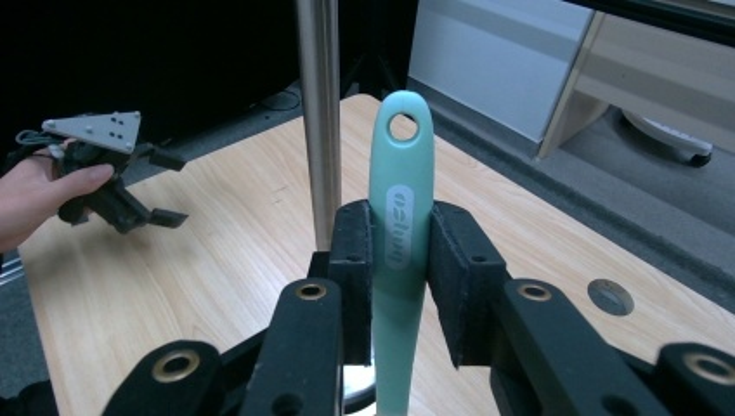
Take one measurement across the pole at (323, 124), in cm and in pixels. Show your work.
Actual span ~ 1.6 cm
Edges: (305, 125), (338, 124)
Span in the image = sqrt((338 - 305)**2 + (125 - 124)**2) = 33 px
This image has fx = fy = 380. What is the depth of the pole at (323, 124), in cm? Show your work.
Depth = focal length * actual span / span in the image = 380 * 1.6 / 33 = 18.4 cm
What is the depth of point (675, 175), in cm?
148.8
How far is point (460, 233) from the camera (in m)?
0.09
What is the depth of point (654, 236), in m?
1.26
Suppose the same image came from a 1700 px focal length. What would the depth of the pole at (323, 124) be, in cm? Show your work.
Depth = focal length * actual span / span in the image = 1700 * 1.6 / 33 = 82.4 cm
